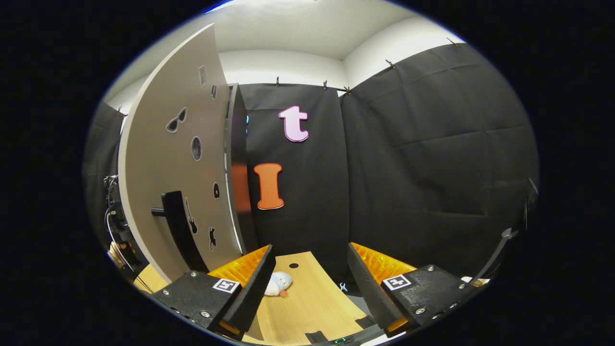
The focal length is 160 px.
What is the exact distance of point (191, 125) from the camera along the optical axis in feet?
0.586

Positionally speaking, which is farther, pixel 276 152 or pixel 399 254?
pixel 276 152

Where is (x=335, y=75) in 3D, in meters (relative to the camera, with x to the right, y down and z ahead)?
(0.408, -1.769, 1.866)

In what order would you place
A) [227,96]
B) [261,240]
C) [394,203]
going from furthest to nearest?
1. [261,240]
2. [394,203]
3. [227,96]

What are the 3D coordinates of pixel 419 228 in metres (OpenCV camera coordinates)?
(0.563, 0.300, 0.588)

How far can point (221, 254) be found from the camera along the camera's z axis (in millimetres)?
256

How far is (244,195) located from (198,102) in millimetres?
490

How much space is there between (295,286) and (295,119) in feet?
3.857

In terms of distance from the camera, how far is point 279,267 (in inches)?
30.29

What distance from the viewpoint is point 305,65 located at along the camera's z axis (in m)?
1.721

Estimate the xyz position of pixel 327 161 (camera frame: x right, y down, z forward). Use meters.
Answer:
(0.134, -0.122, 1.089)

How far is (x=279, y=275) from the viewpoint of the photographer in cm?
59.5

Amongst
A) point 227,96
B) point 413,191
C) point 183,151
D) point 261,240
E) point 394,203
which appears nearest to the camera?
point 183,151

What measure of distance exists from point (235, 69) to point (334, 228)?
93.55 inches

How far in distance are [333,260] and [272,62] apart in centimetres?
273.9

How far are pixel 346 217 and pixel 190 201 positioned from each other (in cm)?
108.0

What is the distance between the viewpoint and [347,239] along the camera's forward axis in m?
1.105

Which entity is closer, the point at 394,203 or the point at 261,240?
the point at 394,203

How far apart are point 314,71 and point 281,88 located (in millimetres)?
1238

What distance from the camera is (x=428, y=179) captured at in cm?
56.8

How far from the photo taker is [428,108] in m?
0.506

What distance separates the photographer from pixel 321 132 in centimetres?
109.8

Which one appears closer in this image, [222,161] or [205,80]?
[205,80]
